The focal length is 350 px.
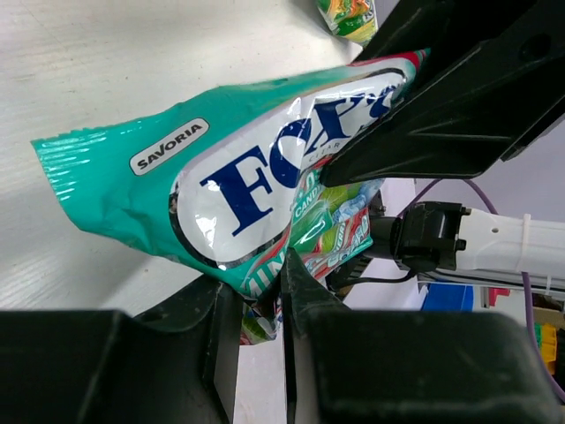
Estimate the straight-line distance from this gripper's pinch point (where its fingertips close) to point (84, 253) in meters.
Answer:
0.134

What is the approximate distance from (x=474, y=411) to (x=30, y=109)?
0.236 m

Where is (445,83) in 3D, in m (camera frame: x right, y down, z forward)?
(0.058, -0.045, 0.118)

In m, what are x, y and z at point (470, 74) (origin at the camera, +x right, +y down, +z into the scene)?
(0.065, -0.047, 0.114)

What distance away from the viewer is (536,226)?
1.258ft

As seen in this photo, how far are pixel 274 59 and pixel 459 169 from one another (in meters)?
0.263

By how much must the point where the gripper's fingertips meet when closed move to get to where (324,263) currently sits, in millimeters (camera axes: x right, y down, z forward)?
(30, 8, 30)

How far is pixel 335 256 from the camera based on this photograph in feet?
0.606

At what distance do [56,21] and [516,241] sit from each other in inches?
18.12

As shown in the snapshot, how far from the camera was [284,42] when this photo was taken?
14.60 inches

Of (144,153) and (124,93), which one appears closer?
(144,153)

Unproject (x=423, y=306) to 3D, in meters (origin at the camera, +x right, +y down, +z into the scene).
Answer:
(0.361, 0.222, 0.845)

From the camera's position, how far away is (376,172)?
14.2cm

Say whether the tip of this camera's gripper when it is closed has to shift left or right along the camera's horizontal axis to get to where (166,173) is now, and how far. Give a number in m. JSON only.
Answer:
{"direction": "left", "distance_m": 0.023}

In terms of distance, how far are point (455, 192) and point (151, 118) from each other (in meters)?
0.733

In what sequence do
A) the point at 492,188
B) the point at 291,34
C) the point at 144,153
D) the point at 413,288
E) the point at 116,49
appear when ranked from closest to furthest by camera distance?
1. the point at 144,153
2. the point at 116,49
3. the point at 291,34
4. the point at 492,188
5. the point at 413,288

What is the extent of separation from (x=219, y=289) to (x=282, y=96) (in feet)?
0.191

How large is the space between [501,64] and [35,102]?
0.224 metres

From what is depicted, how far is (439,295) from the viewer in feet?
2.782

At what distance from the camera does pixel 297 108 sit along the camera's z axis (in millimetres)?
103

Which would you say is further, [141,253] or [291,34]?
[291,34]

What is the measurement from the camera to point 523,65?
107 millimetres

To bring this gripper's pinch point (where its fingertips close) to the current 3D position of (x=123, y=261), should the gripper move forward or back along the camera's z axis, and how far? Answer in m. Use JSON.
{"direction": "forward", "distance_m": 0.089}

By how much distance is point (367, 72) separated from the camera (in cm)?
11.8

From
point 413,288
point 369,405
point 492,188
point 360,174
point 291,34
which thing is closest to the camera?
point 369,405

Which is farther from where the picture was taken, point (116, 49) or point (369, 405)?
point (116, 49)

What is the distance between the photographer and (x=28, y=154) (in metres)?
0.191
